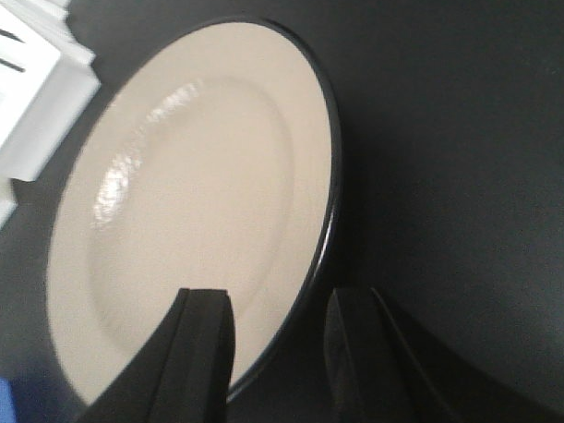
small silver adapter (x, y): Not visible.
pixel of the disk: x=197, y=205
